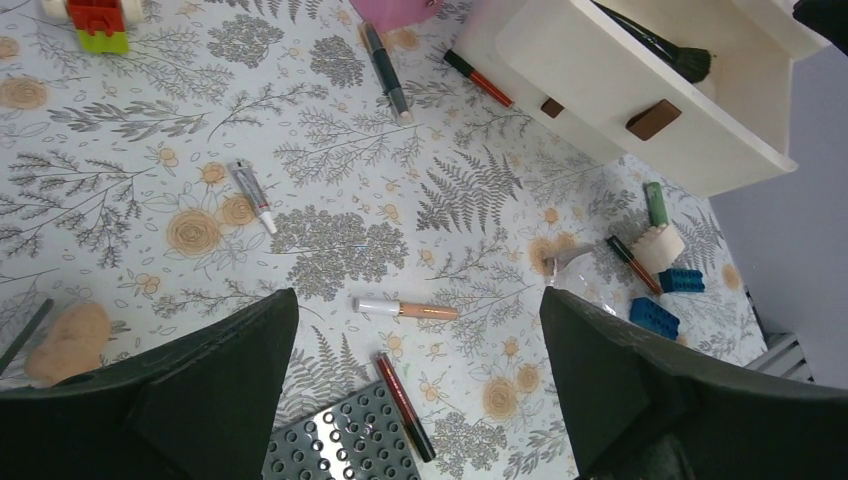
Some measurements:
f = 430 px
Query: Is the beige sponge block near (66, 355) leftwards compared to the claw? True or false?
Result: true
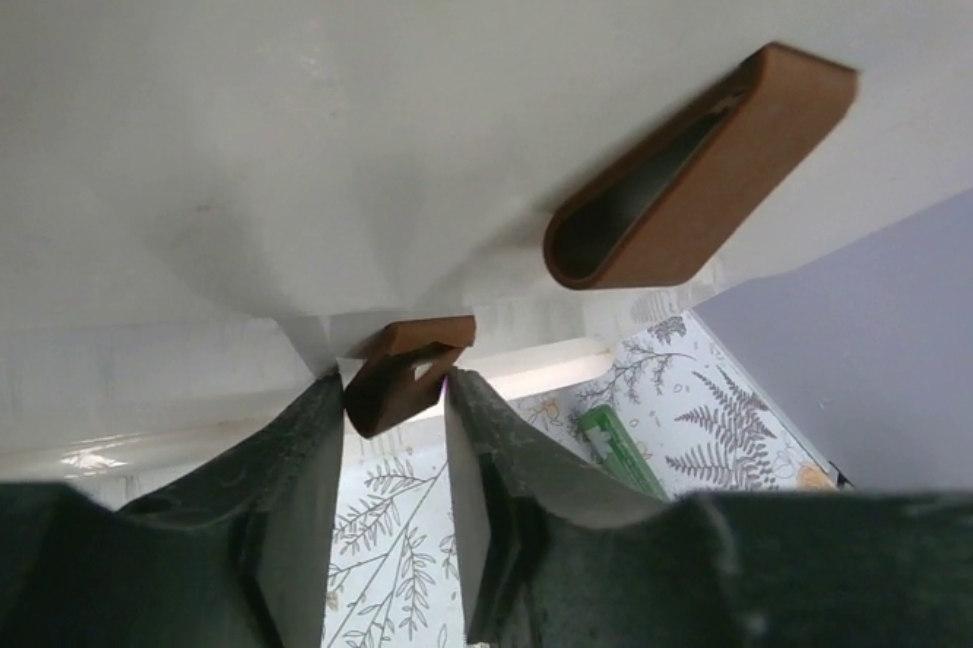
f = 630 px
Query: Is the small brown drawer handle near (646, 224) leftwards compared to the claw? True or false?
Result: false
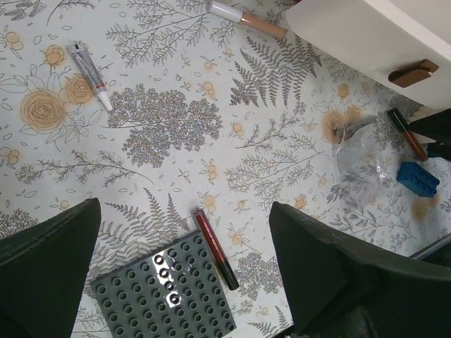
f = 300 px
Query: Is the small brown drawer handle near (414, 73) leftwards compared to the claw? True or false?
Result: false
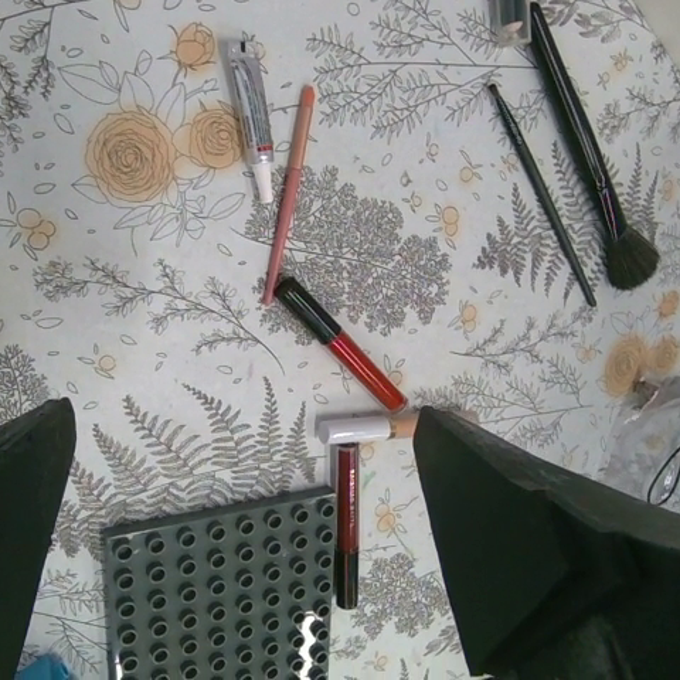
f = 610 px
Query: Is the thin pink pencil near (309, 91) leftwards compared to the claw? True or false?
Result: false
